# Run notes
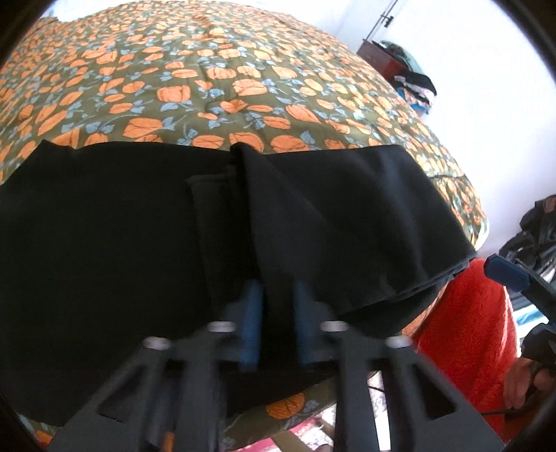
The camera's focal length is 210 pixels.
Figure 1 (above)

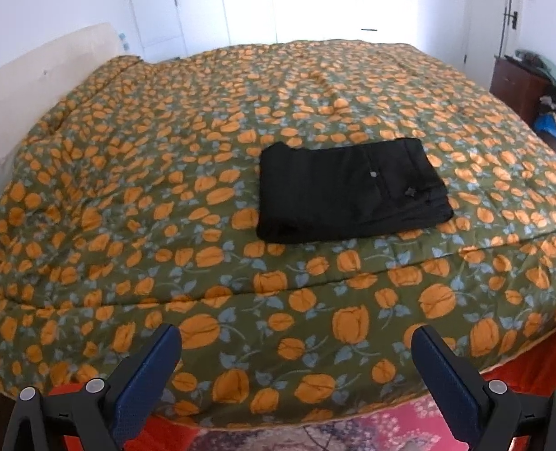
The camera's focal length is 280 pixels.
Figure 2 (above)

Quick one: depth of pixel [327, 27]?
1.880 m
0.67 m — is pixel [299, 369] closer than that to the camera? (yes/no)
yes
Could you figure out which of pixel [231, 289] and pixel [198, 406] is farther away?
pixel [231, 289]
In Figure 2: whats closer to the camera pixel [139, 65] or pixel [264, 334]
pixel [264, 334]
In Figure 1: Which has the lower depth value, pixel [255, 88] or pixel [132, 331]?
pixel [132, 331]
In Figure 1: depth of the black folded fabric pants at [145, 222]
0.125 m
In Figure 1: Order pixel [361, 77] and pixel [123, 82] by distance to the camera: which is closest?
pixel [123, 82]
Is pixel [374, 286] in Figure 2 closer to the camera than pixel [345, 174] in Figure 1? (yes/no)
no
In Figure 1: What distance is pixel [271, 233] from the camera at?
0.127 m
